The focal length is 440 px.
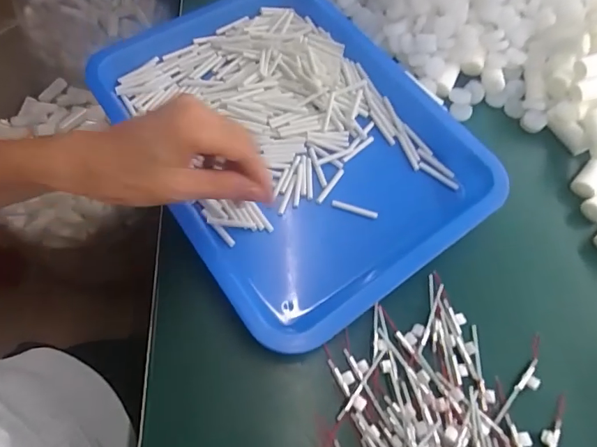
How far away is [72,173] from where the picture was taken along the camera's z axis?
0.248 meters

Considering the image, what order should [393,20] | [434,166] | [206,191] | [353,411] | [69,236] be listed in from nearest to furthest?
[206,191] < [353,411] < [434,166] < [393,20] < [69,236]

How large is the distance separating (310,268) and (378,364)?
0.285ft

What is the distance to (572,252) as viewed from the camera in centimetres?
42.1

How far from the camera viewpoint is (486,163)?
39.7 centimetres

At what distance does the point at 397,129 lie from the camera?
0.426 m

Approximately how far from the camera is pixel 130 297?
91.3 cm

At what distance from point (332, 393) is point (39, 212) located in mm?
592

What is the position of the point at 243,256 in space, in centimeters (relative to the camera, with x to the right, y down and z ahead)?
(-4.5, 2.6, 35.5)

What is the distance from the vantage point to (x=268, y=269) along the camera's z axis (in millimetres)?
354

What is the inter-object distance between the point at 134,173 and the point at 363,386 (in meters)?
0.218

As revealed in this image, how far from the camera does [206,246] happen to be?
33.4cm

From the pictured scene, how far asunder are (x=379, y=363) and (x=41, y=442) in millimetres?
270

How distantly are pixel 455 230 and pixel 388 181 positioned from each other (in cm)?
7.6

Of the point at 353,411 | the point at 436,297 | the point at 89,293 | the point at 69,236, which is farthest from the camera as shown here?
the point at 89,293

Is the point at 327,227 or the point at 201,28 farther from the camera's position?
the point at 201,28

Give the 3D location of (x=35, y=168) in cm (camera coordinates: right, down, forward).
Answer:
(-16.3, -3.4, 25.7)

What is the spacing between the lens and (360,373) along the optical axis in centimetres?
33.2

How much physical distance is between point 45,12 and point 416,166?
810 millimetres

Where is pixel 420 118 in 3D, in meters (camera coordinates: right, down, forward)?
(0.116, -0.103, 0.422)

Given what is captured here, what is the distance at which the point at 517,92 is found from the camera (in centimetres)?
46.8

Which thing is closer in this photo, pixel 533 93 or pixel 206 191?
pixel 206 191

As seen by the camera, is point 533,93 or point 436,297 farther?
point 533,93
